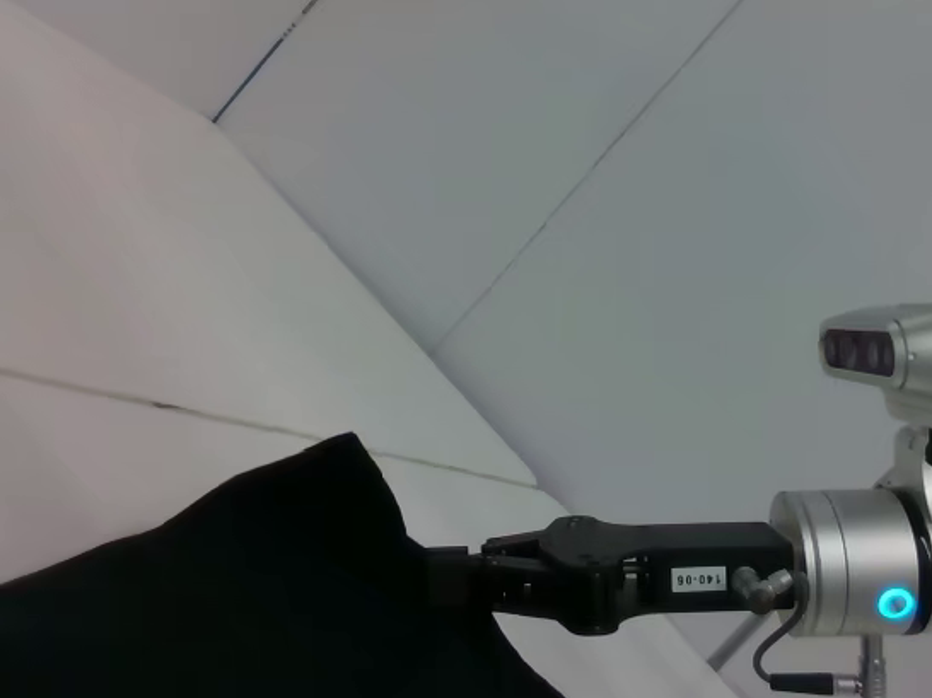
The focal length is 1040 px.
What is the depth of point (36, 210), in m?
0.574
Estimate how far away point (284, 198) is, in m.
1.082
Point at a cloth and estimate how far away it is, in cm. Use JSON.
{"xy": [270, 604], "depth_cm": 40.1}
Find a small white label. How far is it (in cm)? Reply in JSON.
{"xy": [688, 579], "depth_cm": 44.1}
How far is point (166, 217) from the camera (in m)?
0.737
